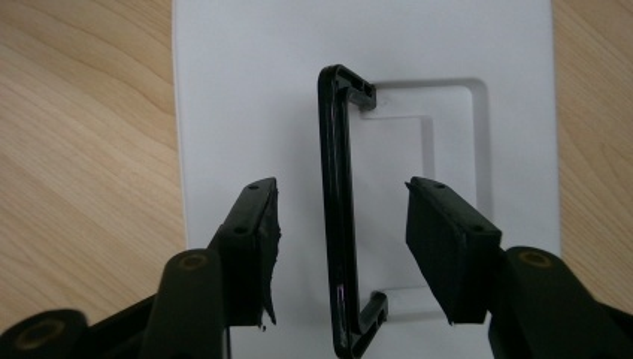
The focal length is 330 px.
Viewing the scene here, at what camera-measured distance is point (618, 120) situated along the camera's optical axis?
6.98 inches

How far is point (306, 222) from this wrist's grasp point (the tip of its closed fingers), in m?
0.065

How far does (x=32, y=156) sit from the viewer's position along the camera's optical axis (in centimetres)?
17.2

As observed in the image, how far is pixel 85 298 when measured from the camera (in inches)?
6.93

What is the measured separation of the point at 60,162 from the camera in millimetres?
173

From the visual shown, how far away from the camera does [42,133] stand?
172mm

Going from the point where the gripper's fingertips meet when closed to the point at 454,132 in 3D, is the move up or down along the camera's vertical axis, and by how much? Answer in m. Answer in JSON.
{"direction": "up", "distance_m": 0.034}

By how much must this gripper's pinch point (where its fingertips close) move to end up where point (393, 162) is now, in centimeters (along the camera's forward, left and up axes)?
(6.3, -3.3, 1.8)

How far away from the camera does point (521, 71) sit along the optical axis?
0.174 metres

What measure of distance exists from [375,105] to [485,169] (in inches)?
2.76

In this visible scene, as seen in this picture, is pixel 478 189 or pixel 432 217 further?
pixel 478 189

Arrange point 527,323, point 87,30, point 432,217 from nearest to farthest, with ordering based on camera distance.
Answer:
point 527,323 → point 432,217 → point 87,30

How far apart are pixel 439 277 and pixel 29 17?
229mm

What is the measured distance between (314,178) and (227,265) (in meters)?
0.104

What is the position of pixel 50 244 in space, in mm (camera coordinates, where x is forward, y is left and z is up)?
(174, 144, -35)

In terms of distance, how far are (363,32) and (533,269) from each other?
144 mm

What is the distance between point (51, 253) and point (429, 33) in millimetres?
235

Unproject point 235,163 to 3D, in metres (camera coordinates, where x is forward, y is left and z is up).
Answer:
(0.174, 0.043, 0.009)

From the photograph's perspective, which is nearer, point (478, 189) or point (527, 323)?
point (527, 323)

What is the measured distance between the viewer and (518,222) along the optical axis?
0.579ft

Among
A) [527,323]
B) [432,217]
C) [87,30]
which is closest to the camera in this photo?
[527,323]

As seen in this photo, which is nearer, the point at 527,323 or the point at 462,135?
the point at 527,323

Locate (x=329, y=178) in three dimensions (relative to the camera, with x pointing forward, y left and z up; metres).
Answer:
(0.094, -0.004, 0.000)

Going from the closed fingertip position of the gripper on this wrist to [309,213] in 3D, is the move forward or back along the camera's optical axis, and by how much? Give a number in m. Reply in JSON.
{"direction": "forward", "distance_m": 0.062}

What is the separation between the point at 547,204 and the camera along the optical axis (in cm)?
17.8

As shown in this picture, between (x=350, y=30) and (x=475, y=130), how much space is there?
87 mm

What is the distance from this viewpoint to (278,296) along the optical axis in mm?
174
